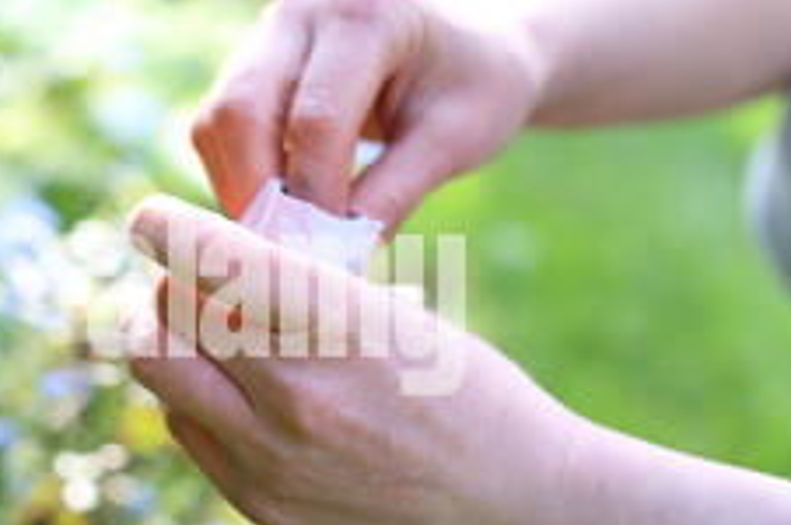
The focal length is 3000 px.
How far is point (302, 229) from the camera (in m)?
0.879
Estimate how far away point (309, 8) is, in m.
0.933
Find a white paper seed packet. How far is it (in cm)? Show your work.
Location: (313, 229)
Edges: (250, 208), (372, 250)
Size in pixels = √((372 − 250)² + (250 − 208)²) = 129 px
True size ≈ 3.8 cm
Depth = focal length × true size ÷ size in pixels = 3000 × 3.8 ÷ 129 = 88.4 cm
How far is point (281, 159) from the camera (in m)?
0.910
